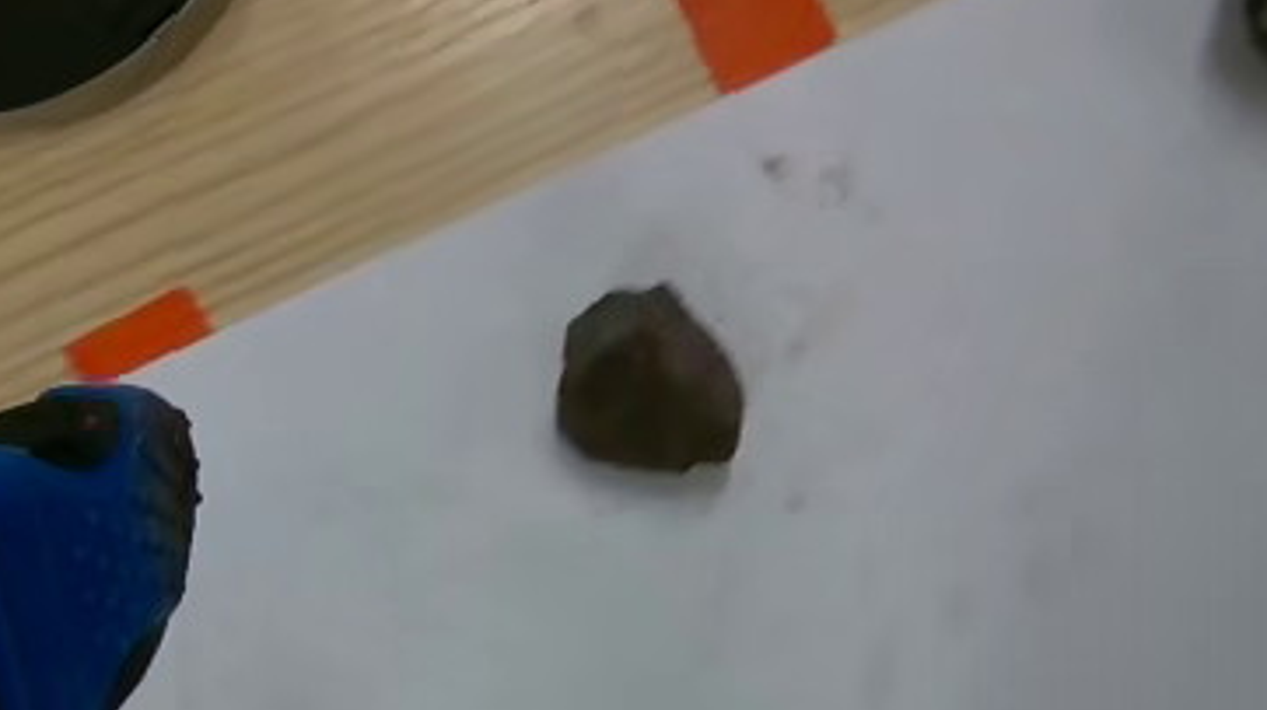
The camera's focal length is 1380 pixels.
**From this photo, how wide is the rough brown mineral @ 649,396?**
1.0 in.

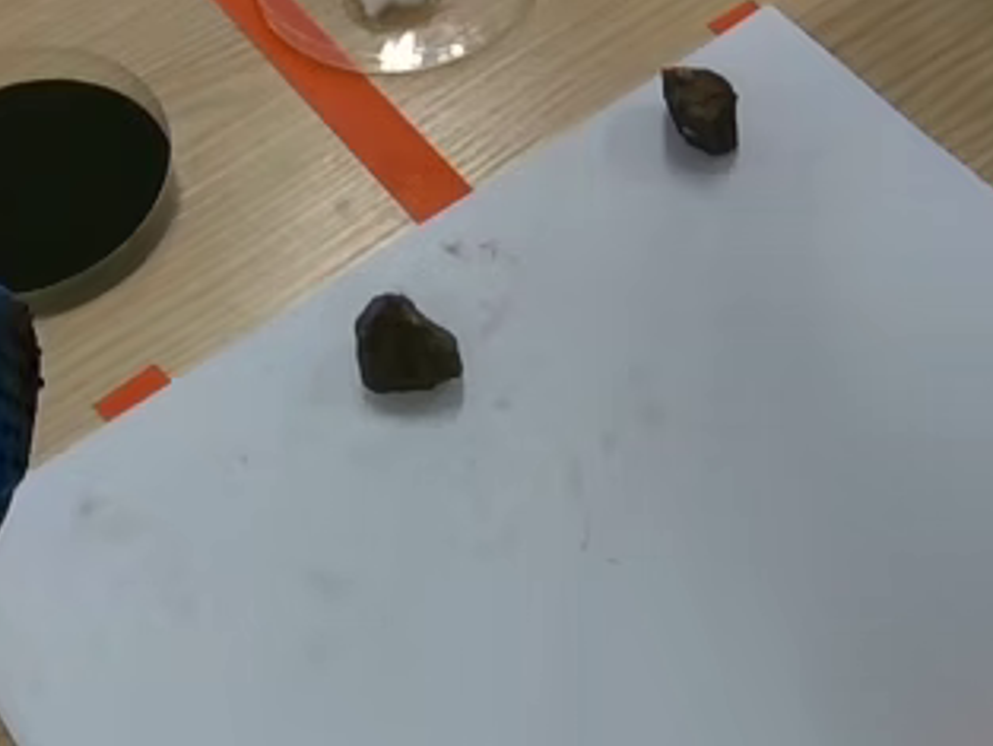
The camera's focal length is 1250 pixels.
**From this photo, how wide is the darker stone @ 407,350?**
1.0 in.

